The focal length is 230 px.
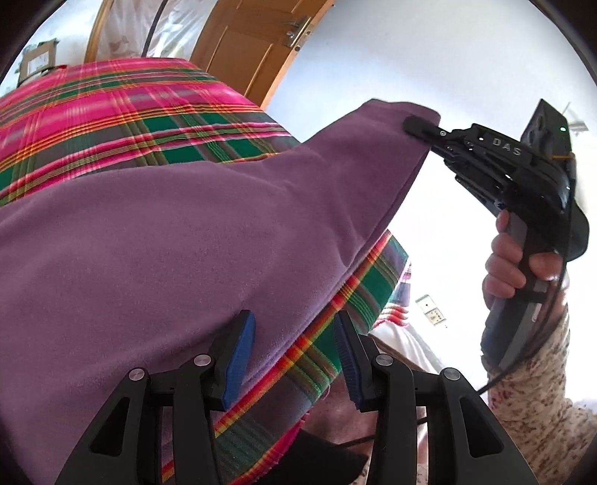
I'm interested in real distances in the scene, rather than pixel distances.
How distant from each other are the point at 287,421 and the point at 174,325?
81mm

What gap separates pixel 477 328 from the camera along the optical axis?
0.98 metres

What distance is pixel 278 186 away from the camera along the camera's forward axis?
0.603 feet

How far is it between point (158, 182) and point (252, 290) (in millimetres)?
99

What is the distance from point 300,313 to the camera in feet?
0.44

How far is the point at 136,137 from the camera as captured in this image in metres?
0.17

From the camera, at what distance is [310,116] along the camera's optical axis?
104.0 centimetres

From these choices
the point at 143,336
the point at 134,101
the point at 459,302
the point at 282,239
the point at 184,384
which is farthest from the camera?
the point at 459,302

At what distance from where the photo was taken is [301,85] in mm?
971

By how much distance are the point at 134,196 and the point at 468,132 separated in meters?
0.24

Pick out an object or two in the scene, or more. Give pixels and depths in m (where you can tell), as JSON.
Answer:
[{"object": "speckled sleeve", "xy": [537, 403]}, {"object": "purple fleece", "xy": [157, 239], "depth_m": 0.118}]

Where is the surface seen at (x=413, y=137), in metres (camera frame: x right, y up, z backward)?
(0.101, 0.104, -0.164)

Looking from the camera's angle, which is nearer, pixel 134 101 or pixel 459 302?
pixel 134 101

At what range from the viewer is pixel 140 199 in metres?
0.12

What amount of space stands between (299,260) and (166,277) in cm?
8.5

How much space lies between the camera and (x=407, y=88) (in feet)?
2.33

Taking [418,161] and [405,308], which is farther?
[405,308]

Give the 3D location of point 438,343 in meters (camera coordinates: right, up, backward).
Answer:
(0.867, -0.533, -1.163)
